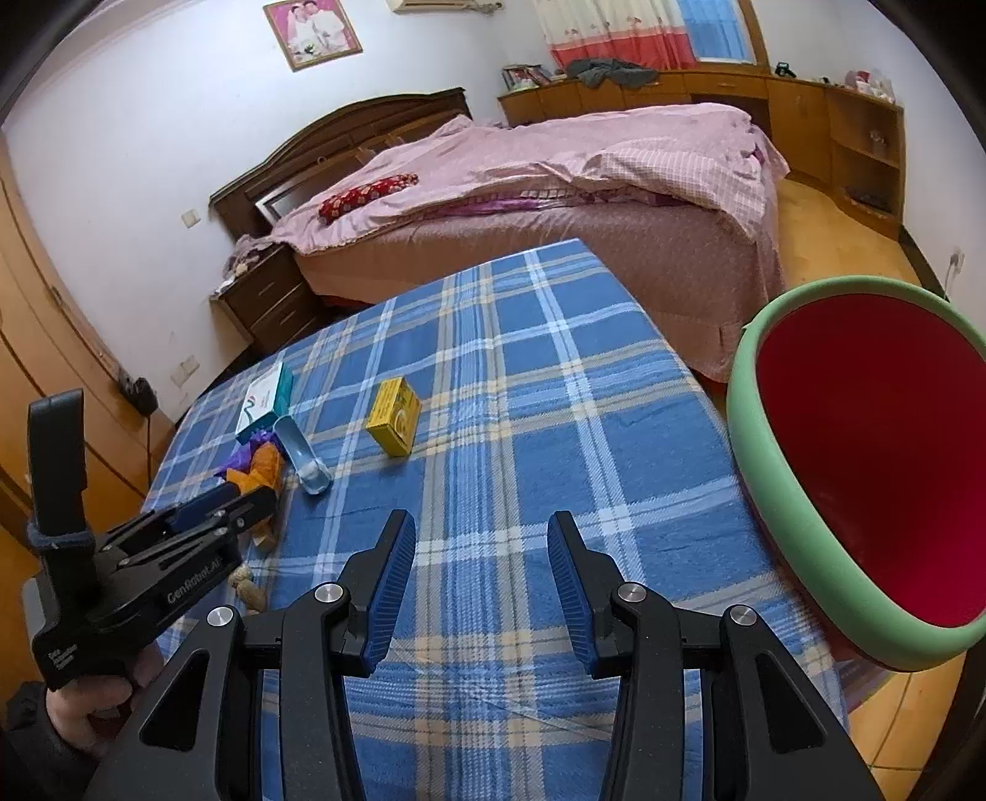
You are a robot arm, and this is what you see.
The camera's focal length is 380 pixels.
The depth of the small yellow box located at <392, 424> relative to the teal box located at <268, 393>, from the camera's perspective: closer.
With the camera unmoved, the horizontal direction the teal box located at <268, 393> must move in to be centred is right.
